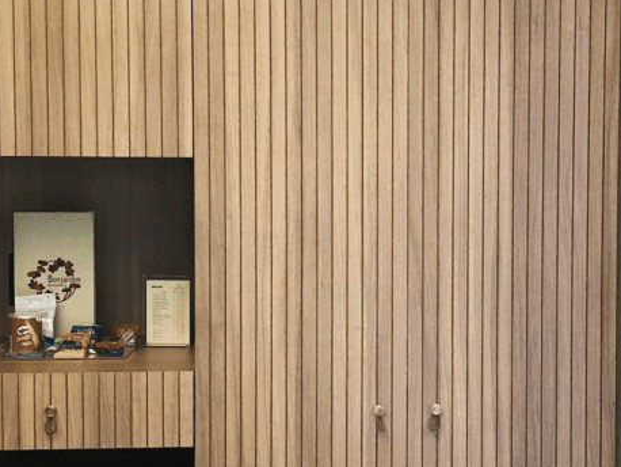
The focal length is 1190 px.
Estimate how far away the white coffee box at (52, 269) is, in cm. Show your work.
Edges: (57, 211), (57, 337)
Physical size ≈ 28.8 cm
Apparent size = 337 − 211 = 126 px
Depth = focal length × physical size ÷ apparent size = 1190 × 28.8 ÷ 126 = 272.0 cm
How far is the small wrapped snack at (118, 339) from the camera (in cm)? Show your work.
Edges: (90, 341), (136, 340)
Physical size ≈ 10.2 cm
Apparent size = √((136 − 90)² + (341 − 340)²) = 46 px
Depth = focal length × physical size ÷ apparent size = 1190 × 10.2 ÷ 46 = 263.9 cm
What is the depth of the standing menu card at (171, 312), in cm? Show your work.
Edges: (167, 278), (167, 346)
Physical size ≈ 15.2 cm
Apparent size = 346 − 278 = 68 px
Depth = focal length × physical size ÷ apparent size = 1190 × 15.2 ÷ 68 = 266.0 cm
